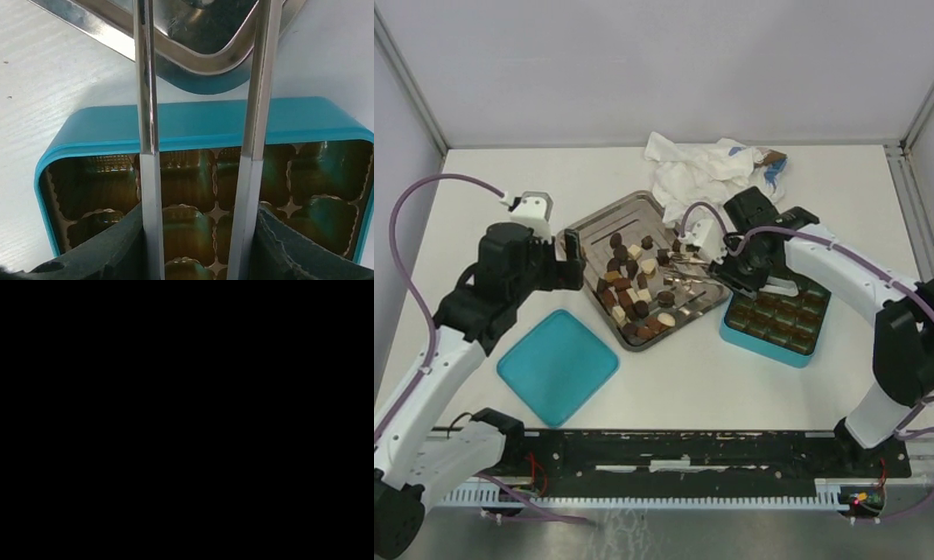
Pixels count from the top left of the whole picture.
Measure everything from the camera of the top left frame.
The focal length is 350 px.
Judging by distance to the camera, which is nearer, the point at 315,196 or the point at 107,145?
the point at 107,145

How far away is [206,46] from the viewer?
0.670ft

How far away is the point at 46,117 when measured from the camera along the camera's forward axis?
21.8 cm

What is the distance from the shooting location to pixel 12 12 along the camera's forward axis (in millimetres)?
193

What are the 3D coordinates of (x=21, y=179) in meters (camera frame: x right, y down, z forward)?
(-0.110, 0.027, 0.236)

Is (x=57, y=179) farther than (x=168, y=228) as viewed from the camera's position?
No

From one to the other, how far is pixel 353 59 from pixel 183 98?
10.8 centimetres

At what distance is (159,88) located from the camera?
0.700 feet

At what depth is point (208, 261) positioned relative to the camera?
21.6 cm

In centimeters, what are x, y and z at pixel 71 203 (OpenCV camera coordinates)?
(-6.3, 3.5, 19.1)

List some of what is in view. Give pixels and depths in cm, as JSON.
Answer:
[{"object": "box", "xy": [210, 124], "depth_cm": 18.4}]

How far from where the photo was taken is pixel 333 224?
8.20 inches

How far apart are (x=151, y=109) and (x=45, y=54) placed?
0.436 ft

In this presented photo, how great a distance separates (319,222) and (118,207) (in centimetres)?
12.3

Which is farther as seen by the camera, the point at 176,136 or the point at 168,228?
the point at 168,228

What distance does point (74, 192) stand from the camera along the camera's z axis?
0.196 m

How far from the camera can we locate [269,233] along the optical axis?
0.095m

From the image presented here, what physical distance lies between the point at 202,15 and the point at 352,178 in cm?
12.6
